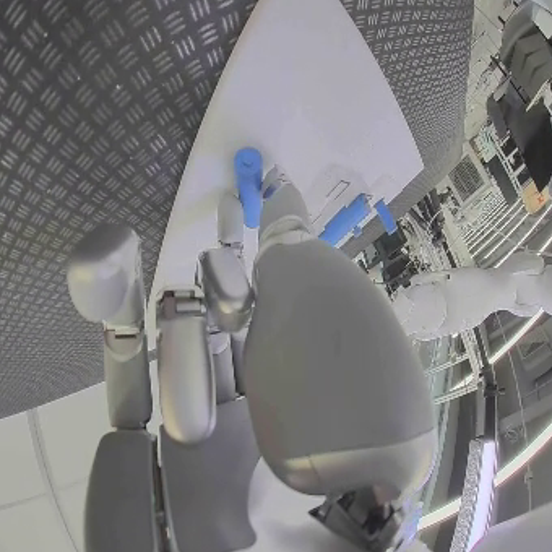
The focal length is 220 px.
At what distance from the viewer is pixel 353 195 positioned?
0.19m

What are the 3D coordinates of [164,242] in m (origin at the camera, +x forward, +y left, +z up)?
(0.128, 0.071, 0.017)

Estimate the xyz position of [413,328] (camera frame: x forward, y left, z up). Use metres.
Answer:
(0.362, -0.259, -0.082)

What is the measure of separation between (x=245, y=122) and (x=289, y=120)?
0.03 m

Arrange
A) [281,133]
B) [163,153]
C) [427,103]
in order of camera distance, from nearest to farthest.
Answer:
[163,153], [281,133], [427,103]

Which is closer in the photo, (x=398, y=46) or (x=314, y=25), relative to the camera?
(x=314, y=25)

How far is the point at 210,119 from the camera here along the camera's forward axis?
0.08m

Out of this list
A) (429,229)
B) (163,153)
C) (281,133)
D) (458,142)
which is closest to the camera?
(163,153)

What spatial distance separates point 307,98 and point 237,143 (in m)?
0.04

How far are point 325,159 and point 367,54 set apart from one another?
6.8cm

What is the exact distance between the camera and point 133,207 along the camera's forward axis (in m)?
0.10

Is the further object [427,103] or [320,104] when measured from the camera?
[427,103]

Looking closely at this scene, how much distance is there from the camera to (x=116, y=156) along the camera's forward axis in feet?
0.23

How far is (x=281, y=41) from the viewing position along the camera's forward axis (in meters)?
0.07

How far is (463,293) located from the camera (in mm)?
341

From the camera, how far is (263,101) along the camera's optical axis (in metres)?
0.09

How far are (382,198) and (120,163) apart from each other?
12.43 inches

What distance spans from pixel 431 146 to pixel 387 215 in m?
0.12

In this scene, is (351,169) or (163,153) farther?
(351,169)

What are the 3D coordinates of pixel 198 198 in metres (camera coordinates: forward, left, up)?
(0.114, 0.043, 0.034)

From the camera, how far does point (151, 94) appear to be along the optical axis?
6.0 centimetres

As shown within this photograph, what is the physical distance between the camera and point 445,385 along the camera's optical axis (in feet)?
6.39

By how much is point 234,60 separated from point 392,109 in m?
0.14
